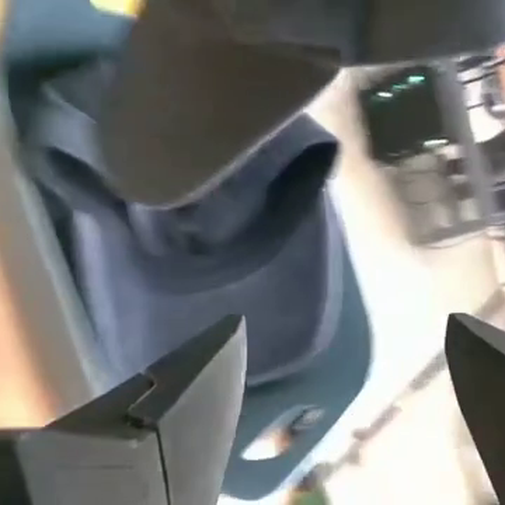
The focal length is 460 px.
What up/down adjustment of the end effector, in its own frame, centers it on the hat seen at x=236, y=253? down 2.1in
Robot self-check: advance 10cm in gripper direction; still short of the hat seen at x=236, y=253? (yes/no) yes
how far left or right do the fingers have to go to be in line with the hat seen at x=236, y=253 left 2.5in
